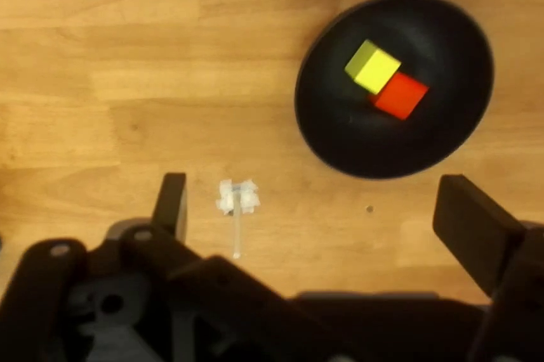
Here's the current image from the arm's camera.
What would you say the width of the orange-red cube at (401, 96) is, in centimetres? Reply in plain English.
For the orange-red cube at (401, 96), the width is 3.7 centimetres.
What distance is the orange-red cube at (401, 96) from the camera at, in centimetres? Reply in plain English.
From where the picture was taken, the orange-red cube at (401, 96) is about 43.9 centimetres away.
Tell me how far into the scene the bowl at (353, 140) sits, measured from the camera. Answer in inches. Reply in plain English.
The bowl at (353, 140) appears at a camera distance of 18.6 inches.
